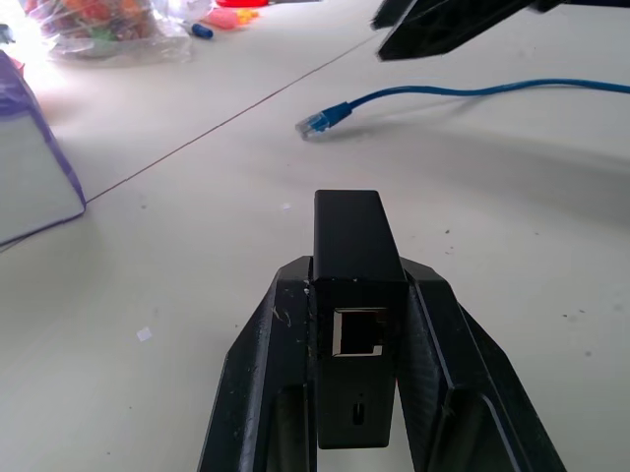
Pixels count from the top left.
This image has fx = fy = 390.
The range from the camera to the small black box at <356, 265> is 7.7cm.
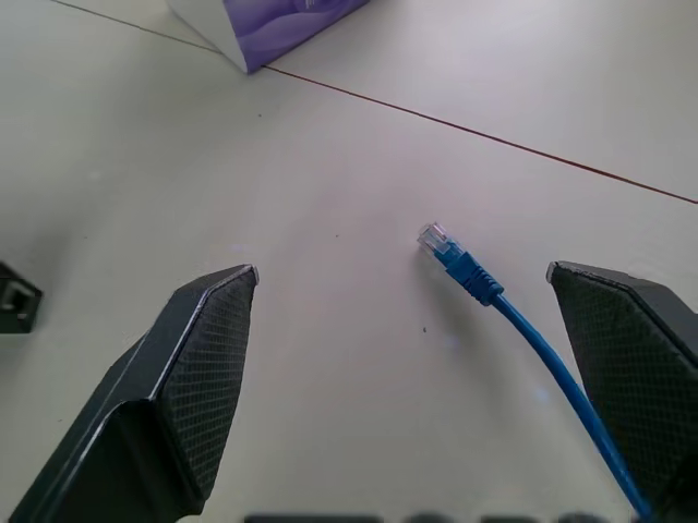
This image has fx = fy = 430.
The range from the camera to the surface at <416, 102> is 23.7cm.
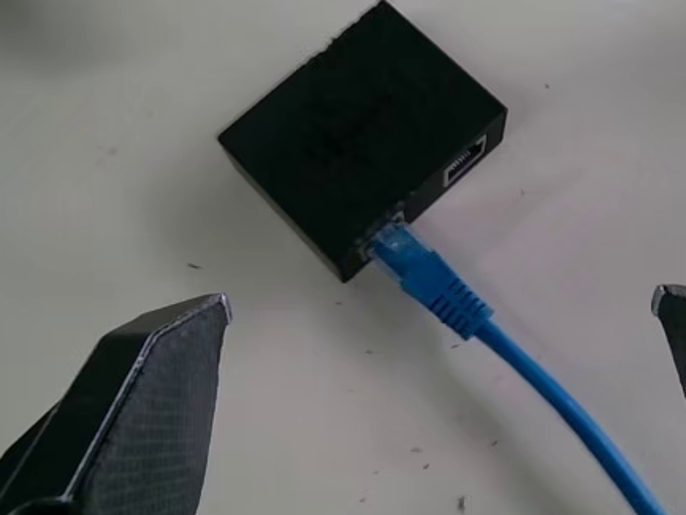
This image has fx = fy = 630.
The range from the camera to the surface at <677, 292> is 9.3cm.
